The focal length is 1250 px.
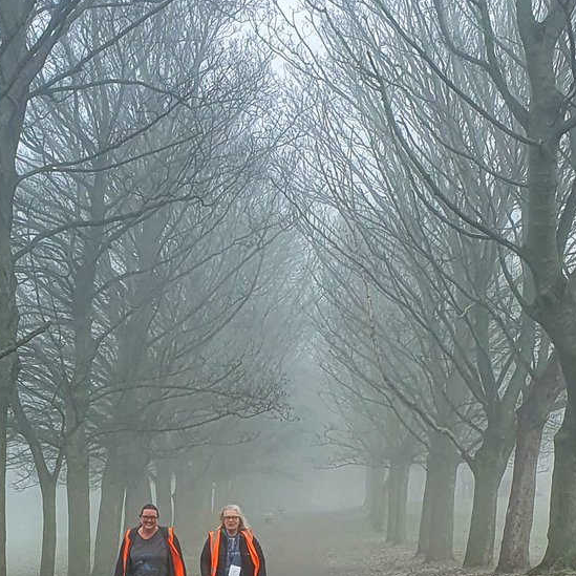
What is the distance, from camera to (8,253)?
59.8 feet

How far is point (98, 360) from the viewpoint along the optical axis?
2814 cm

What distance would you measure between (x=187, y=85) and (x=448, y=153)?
205 inches

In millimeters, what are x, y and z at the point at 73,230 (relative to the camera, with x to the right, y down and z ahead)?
(-3927, -1059, 22901)

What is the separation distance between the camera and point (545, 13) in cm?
2361

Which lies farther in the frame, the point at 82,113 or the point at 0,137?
the point at 82,113

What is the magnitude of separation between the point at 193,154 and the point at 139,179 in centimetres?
320

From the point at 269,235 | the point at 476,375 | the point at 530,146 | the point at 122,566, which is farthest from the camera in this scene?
the point at 269,235

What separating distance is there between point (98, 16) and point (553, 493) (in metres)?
12.0

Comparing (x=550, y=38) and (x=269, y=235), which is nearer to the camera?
(x=550, y=38)

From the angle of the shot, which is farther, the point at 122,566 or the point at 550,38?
the point at 550,38

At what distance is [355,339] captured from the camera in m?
34.3

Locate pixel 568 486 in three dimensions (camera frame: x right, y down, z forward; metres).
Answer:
(4.30, 3.04, 19.33)

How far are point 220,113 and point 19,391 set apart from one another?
634 cm

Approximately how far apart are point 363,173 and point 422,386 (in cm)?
1015

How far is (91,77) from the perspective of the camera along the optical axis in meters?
23.1

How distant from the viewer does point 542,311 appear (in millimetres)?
17686

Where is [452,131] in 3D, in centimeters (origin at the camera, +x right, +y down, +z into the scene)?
(274, -260, 2082)

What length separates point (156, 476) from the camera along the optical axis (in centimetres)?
3756

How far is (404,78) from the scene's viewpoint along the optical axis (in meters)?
22.9

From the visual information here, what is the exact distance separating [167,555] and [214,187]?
14.7 meters

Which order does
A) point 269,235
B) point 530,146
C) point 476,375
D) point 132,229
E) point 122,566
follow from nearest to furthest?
point 122,566 < point 530,146 < point 476,375 < point 132,229 < point 269,235

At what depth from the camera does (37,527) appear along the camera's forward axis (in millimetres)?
71680
